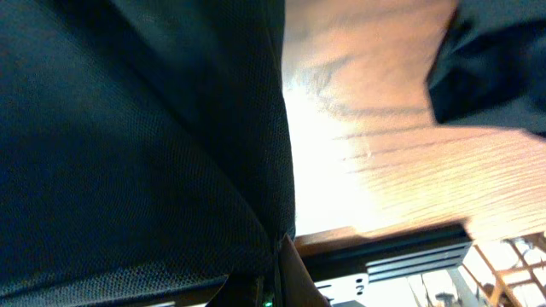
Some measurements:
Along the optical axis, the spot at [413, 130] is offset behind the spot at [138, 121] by 4.5 centimetres.
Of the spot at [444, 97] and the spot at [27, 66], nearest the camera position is the spot at [27, 66].
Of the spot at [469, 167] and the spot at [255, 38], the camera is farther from the spot at [469, 167].
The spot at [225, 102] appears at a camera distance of 13.0 centimetres.
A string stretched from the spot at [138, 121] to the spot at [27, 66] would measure 5.2 centimetres.
